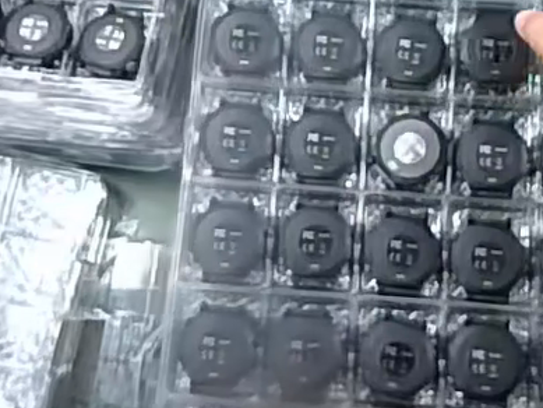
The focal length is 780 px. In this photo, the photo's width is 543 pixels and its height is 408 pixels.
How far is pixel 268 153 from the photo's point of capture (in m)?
0.54

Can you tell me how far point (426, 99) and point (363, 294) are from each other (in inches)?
5.62

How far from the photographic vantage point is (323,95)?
0.54 m

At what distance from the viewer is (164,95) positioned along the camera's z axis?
0.62 metres

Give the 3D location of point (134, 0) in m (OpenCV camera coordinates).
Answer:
(-0.102, -0.154, 0.590)

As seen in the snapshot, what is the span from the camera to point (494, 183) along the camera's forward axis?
51.7cm

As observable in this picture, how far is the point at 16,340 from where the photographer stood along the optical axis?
722 millimetres

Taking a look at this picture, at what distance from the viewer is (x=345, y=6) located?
1.789ft

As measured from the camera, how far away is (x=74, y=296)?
72.1 centimetres

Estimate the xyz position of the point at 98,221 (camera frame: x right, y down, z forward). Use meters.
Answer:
(-0.154, 0.014, 0.724)

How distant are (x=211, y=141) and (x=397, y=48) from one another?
14.3cm

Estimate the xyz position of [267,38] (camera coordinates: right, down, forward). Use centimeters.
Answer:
(-0.2, -11.6, 54.2)

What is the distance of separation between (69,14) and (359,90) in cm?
22.9

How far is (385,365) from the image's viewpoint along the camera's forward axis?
0.51 metres

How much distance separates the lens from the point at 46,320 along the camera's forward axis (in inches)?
28.48

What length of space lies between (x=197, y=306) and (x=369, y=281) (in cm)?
11.5

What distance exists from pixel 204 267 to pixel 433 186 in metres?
0.17

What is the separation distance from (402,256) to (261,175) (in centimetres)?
11.0
